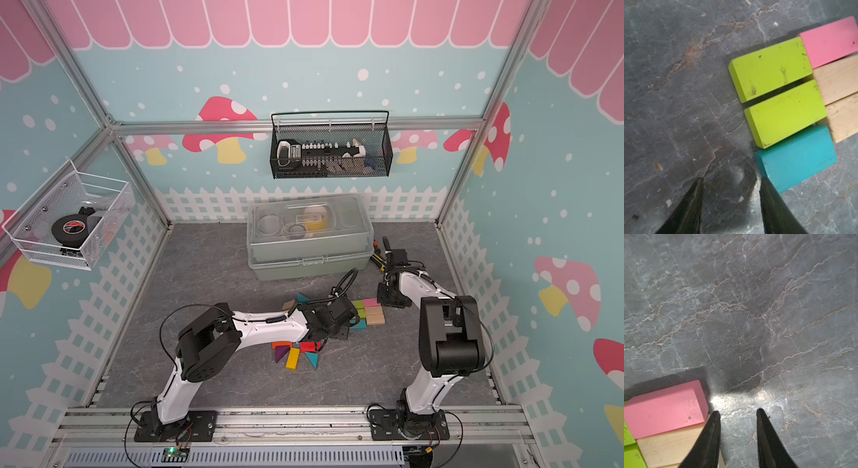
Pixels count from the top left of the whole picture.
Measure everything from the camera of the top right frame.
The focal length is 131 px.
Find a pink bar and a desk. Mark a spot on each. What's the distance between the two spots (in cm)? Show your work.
Pink bar: at (831, 40), depth ≈ 11.0 cm
Desk: at (643, 81), depth ≈ 9.2 cm
Gap in the image plane ≈ 15.1 cm
Depth gap = 11.0 - 9.2 = 1.8 cm
Distance = √(gap in the image plane² + depth gap²) = √(15.1² + 1.8²) = 15.2 cm
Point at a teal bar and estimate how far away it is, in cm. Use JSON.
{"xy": [796, 158], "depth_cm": 9.7}
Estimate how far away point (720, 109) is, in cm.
10.2
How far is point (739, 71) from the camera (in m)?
0.09
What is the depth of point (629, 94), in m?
0.09
